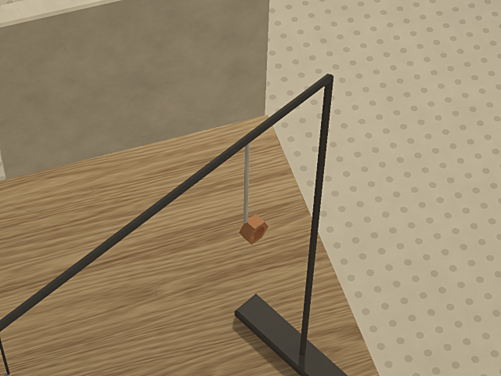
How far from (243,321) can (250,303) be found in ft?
0.06

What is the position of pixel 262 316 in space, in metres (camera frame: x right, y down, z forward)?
(0.012, 0.126, 1.335)

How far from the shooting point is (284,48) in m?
2.68

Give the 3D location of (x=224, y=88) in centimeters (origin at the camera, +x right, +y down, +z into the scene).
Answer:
(-4.2, -15.9, 214.7)

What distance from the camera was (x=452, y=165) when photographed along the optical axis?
2519 mm

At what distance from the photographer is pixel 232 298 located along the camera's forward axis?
1.36 m

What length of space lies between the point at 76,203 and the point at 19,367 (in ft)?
0.65

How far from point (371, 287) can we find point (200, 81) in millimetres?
510

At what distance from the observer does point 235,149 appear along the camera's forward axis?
3.066 feet

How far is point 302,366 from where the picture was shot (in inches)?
51.31

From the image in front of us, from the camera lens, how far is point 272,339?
1320 mm

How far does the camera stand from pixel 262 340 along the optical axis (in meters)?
1.33

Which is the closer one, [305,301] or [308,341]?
[305,301]

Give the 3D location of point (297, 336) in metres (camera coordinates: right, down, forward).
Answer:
(0.046, 0.145, 1.323)

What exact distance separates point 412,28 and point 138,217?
1893mm

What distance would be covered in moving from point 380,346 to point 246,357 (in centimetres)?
100.3

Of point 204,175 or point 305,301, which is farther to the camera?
point 305,301

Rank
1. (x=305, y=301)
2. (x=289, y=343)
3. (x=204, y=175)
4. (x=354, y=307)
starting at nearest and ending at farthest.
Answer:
1. (x=204, y=175)
2. (x=305, y=301)
3. (x=289, y=343)
4. (x=354, y=307)

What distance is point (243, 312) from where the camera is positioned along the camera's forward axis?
133.7 centimetres

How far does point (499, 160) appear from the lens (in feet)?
8.30

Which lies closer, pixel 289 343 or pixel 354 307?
pixel 289 343

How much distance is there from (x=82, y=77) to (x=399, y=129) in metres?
0.77

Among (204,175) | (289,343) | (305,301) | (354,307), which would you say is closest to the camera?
(204,175)
